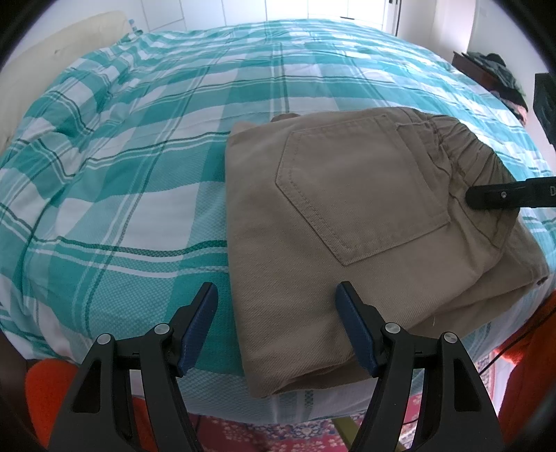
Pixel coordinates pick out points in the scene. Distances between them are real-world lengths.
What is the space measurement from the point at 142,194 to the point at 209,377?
0.20m

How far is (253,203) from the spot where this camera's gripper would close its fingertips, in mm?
55

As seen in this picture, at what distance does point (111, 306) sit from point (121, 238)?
0.08 metres

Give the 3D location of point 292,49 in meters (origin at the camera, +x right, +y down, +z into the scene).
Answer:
(0.047, -0.502, 0.443)

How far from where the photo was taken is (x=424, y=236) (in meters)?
0.13

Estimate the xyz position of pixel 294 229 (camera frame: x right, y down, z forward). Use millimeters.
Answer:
(11, 0, 129)

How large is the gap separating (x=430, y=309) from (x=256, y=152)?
0.554 ft

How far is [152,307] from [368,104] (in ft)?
1.23

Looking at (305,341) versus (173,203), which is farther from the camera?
(173,203)

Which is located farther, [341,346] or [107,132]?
[107,132]

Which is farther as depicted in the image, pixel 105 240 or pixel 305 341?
pixel 105 240

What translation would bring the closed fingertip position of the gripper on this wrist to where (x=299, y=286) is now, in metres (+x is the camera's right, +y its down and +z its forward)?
(0.014, -0.003, -0.015)

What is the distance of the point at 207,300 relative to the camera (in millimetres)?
98

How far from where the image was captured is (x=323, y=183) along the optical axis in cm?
14.1

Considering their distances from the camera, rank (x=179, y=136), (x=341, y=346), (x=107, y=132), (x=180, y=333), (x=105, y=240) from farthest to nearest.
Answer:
(x=107, y=132), (x=179, y=136), (x=105, y=240), (x=341, y=346), (x=180, y=333)

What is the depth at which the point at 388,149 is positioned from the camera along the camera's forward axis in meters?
0.15

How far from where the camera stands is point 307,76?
334mm

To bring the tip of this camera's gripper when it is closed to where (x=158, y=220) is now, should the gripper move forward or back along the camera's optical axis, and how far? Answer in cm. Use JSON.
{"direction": "forward", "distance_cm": 5.6}

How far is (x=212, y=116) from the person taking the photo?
285mm

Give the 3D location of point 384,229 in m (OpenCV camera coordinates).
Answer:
(0.071, 0.000, 0.128)

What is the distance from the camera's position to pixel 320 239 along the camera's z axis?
0.412 ft

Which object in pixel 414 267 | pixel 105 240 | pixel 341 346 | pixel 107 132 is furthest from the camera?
pixel 107 132

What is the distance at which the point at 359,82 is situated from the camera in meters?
0.32

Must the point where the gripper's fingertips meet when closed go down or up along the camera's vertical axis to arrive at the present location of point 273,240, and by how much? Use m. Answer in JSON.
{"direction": "up", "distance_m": 0.028}

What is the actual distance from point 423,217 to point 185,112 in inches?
14.36

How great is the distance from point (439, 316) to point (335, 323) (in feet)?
0.26

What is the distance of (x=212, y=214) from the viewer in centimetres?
18.1
